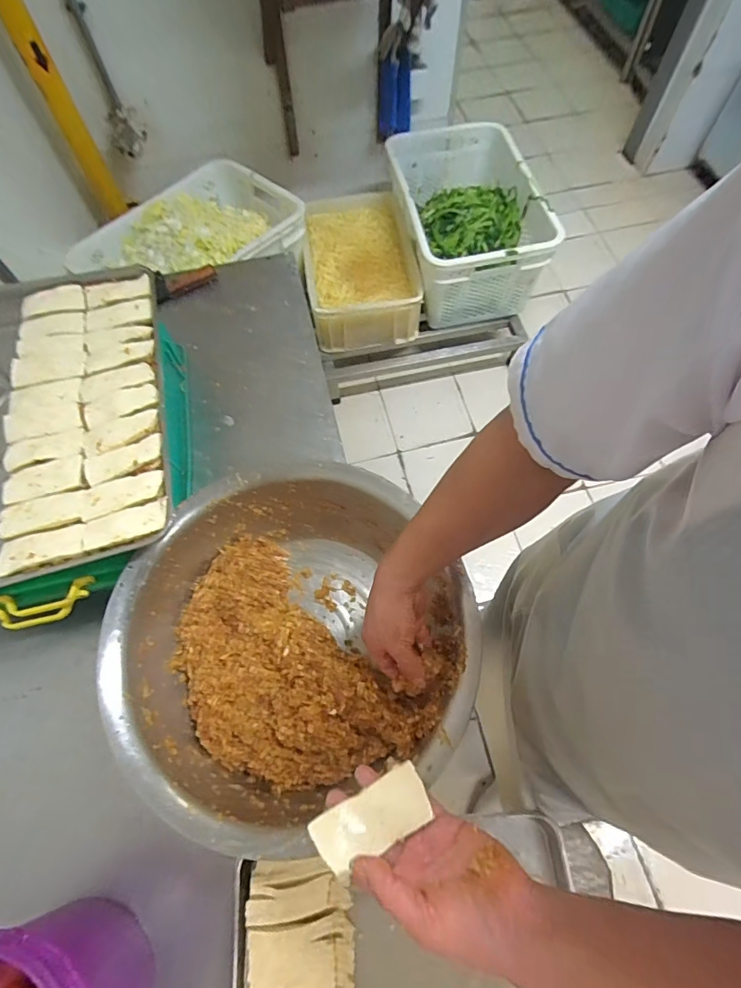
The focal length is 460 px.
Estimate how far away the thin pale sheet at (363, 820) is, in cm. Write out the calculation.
Endpoints: (319, 856), (424, 785)
Actual size ≈ 11.5 cm
Size in pixels = sqrt((424 - 319)^2 + (856 - 785)^2) = 127 px
Distance = focal length * actual size / size in pixels = 460 * 11.5 / 127 = 41.7 cm
